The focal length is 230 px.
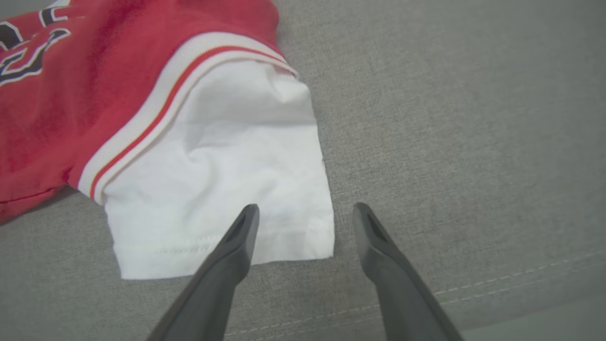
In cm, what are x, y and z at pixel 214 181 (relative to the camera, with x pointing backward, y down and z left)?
(-12.1, -0.5, 4.6)

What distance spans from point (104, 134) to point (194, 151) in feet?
0.162

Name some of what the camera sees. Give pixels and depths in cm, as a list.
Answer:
- white sleeve [227,179]: 12.3 cm

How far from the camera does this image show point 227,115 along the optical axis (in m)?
0.116

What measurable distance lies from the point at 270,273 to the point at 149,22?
13.5 centimetres

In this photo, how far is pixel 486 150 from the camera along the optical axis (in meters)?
0.113

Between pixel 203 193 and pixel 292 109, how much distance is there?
0.062 meters

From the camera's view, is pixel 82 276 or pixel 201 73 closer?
pixel 201 73

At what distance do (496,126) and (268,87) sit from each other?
0.373 ft

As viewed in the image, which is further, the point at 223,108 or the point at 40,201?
the point at 40,201

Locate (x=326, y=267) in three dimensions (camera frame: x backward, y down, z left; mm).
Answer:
(-117, 39, -12)

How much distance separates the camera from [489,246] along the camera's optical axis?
0.112 meters

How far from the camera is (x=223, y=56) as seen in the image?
0.329ft

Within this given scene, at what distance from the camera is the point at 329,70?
0.448 ft

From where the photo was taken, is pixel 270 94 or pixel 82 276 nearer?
pixel 270 94

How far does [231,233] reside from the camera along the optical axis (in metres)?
0.086

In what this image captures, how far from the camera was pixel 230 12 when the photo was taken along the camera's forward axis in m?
0.116

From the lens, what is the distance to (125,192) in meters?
0.118
